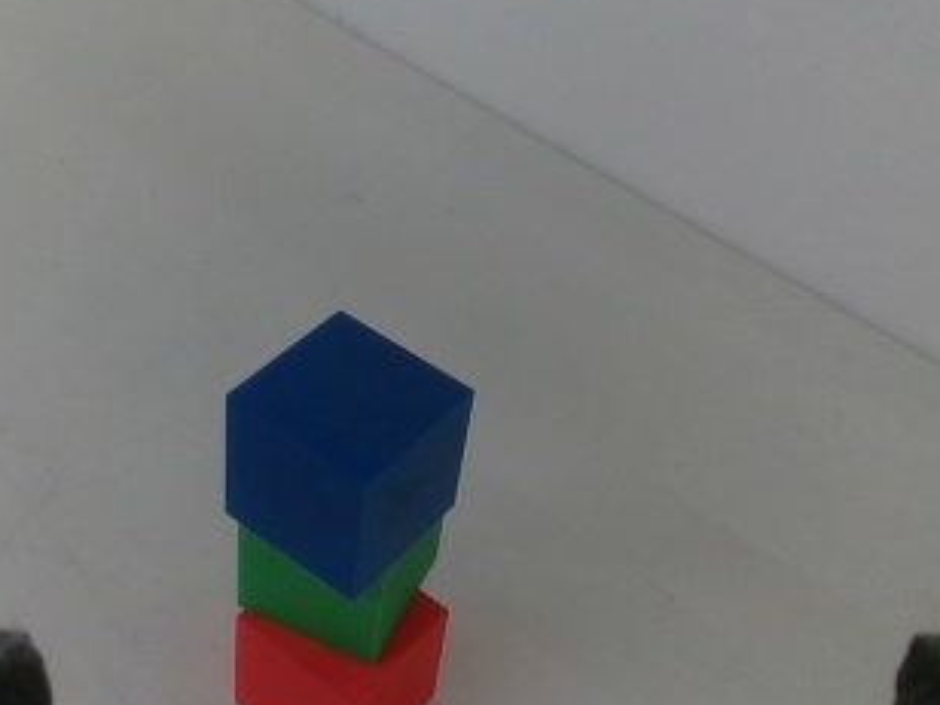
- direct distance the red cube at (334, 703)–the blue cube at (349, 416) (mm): 106
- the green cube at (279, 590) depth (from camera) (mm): 429
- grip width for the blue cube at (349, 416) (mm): 72
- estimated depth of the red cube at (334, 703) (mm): 438
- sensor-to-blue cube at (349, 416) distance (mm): 387
